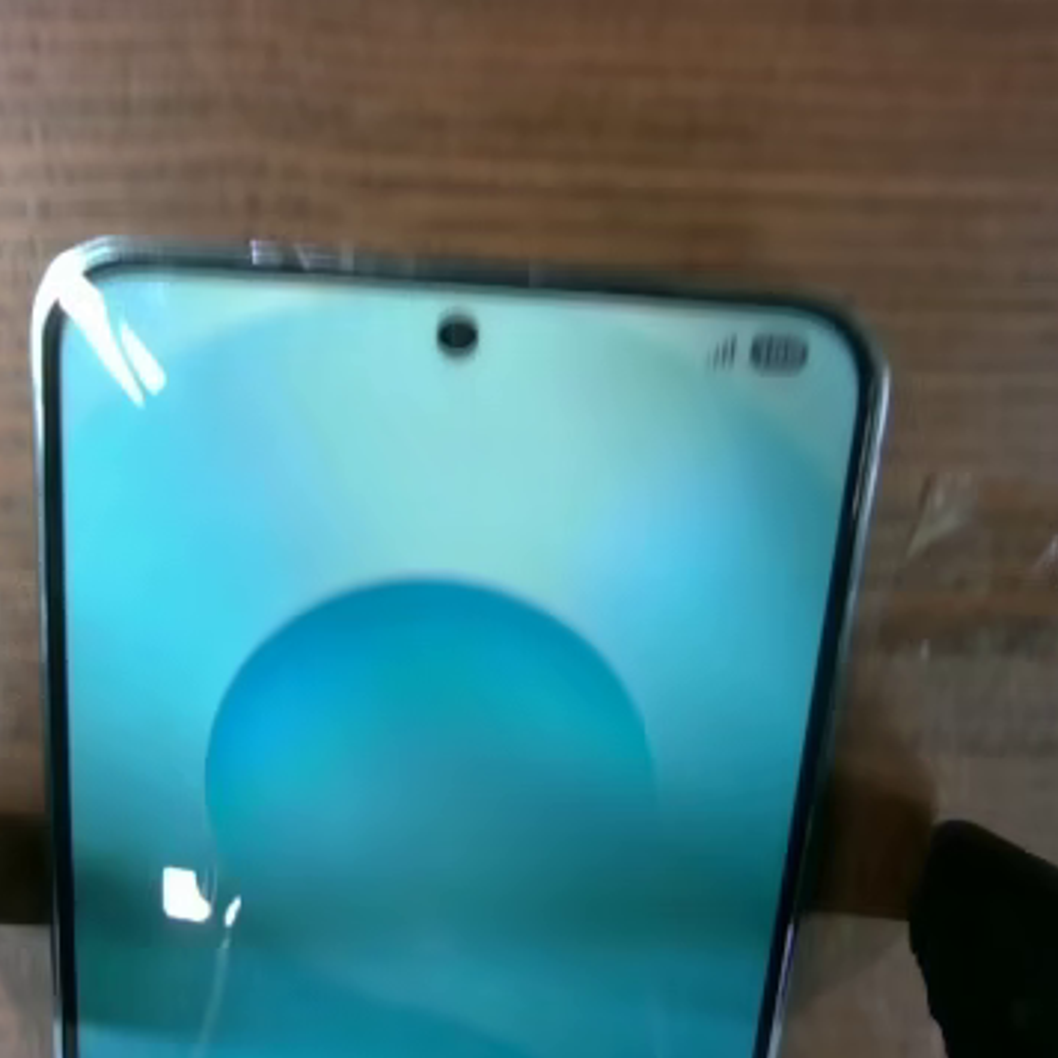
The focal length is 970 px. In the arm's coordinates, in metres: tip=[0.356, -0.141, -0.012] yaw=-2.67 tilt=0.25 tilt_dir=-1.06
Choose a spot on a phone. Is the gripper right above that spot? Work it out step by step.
Phone: at (441, 907)
Where the gripper would land: (448, 875)
Error right in the image ≈ 0.000 m
Error up in the image ≈ -0.003 m
Image right, in the arm's axes = (cos(yaw), sin(yaw)) = (cos(-2.67), sin(-2.67)) = (-0.891, -0.454)
Image up, in the arm's axes = (-sin(yaw), cos(yaw)) = (0.454, -0.891)
Move = error right * image right + error up * image up = 0.000 * (-0.891, -0.454) + (-0.003) * (0.454, -0.891) = (-0.001, 0.003) m
New position = tip + move = (0.356, -0.141) + (-0.001, 0.003) = (0.355, -0.138) m
Distance to move = sqrt((-0.001)^2 + 0.003^2) = 0.003 m
Lined up (within 0.02 m)? 0.003 < 0.02, so yes
